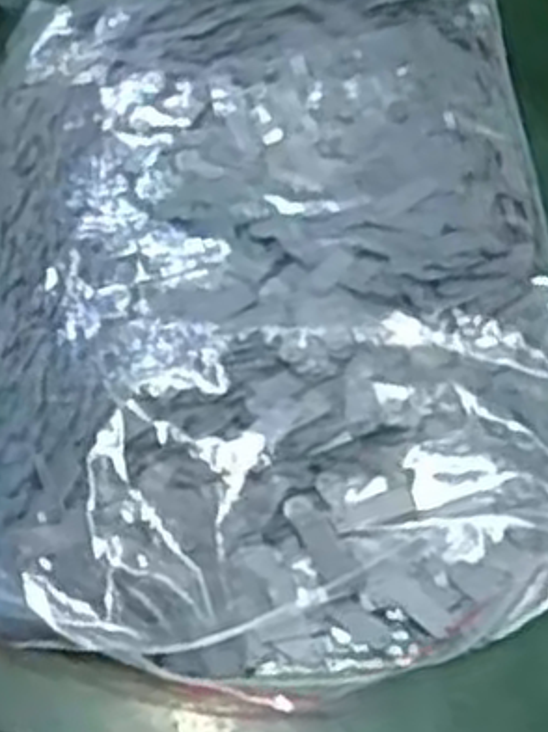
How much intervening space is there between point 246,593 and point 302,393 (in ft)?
0.20

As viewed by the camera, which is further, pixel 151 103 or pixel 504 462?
pixel 151 103

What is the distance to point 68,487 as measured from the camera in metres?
0.37

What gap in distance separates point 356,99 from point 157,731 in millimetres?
221

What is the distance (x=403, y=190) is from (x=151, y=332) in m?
0.10

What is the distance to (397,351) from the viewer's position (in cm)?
39.4

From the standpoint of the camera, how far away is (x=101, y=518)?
364mm

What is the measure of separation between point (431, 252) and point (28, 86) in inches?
6.84

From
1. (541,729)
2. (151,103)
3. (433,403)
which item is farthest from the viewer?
(151,103)

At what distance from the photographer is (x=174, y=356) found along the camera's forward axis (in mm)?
388

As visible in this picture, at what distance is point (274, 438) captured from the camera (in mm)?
385

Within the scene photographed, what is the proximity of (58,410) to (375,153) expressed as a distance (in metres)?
0.14

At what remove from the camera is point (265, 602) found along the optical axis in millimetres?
364

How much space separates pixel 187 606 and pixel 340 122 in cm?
17.8

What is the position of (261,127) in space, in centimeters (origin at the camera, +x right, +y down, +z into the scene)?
(-0.4, -8.1, 44.8)

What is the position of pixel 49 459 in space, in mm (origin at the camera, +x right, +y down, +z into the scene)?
(-66, 27, 382)

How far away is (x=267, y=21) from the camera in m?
0.48

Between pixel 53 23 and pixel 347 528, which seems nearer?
pixel 347 528

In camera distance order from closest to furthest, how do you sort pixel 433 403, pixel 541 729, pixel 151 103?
pixel 541 729, pixel 433 403, pixel 151 103

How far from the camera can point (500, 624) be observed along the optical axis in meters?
0.36

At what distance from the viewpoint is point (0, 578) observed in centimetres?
36.4

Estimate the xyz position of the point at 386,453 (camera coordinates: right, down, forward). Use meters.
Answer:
(0.032, 0.025, 0.382)

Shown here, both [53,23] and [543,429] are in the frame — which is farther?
[53,23]
